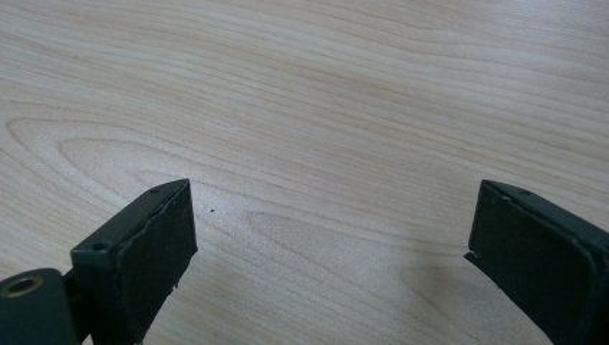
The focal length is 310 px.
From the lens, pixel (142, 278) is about 0.06m away.
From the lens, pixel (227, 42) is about 0.16m away.
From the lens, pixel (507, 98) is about 0.14m away.
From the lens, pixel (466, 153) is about 0.13m away.
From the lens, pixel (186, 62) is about 0.15m away.
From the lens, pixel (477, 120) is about 0.14m away.
